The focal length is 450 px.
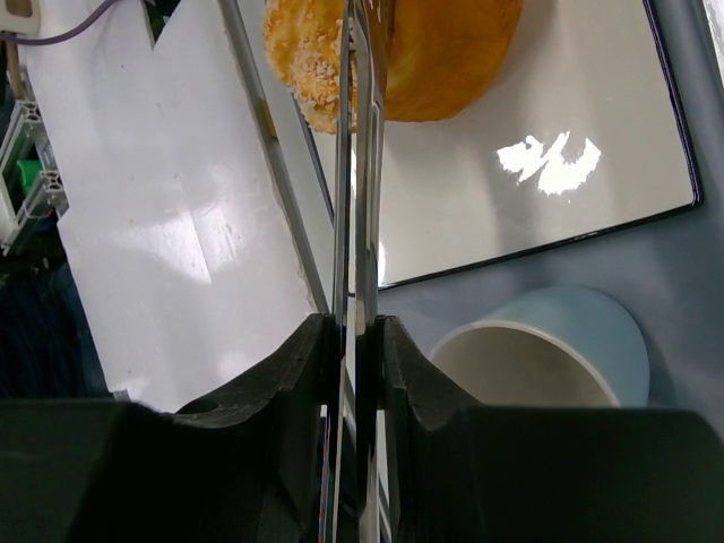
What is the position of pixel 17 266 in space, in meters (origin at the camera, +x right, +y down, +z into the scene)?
(-0.923, -0.005, 1.143)

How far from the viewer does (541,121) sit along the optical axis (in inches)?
8.92

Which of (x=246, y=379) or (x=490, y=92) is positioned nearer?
(x=246, y=379)

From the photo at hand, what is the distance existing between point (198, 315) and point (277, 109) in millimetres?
265

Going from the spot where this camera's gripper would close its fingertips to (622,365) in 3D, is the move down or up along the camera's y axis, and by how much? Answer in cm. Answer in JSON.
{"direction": "down", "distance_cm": 1.9}

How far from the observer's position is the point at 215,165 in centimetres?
43.2

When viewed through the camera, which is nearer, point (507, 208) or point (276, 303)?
point (507, 208)

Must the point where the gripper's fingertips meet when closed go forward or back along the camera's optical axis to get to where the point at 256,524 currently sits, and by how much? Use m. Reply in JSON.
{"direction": "back", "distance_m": 0.078}

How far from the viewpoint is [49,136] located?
27.71 inches

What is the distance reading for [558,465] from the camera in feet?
0.101

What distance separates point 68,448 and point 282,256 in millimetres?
366

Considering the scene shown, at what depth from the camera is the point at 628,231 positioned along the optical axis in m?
0.216

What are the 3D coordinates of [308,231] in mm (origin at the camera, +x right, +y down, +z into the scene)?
(-53, -31, 370)

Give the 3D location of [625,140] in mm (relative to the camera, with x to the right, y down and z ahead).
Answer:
(116, -58, 201)

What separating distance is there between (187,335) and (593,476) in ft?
1.856

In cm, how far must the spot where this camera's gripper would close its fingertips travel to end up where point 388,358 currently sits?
4.4

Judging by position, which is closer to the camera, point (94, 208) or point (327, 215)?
point (327, 215)

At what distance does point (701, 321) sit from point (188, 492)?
0.768 ft

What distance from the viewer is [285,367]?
0.098 meters

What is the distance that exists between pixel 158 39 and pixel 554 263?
0.450 meters

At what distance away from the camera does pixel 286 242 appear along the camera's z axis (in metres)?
0.386

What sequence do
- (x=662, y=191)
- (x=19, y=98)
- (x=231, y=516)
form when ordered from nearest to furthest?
1. (x=231, y=516)
2. (x=662, y=191)
3. (x=19, y=98)

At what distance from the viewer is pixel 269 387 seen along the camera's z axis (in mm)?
87

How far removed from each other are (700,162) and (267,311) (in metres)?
0.348

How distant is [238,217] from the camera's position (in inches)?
16.70

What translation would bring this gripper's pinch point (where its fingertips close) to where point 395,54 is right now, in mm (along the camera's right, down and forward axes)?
(15, -107, 32)

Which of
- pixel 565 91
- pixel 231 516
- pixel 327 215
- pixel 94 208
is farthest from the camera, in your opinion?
pixel 94 208
